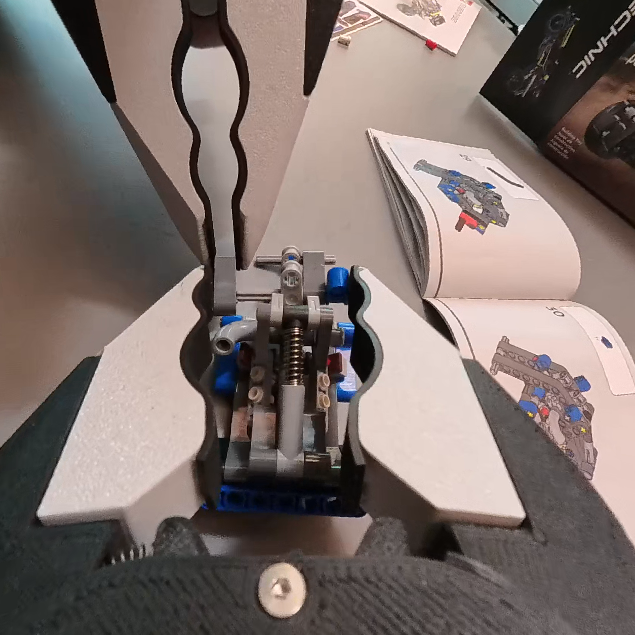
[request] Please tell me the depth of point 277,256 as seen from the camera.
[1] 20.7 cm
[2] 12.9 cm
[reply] 1
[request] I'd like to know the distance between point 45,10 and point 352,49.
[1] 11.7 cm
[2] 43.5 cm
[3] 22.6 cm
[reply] 3
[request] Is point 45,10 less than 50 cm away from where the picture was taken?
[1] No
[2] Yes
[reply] 2
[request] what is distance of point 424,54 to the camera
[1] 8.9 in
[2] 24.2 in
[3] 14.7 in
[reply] 3
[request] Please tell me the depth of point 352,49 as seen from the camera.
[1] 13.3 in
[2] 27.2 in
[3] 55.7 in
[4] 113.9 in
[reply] 1
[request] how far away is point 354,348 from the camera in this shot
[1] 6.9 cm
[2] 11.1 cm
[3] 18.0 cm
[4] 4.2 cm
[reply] 2
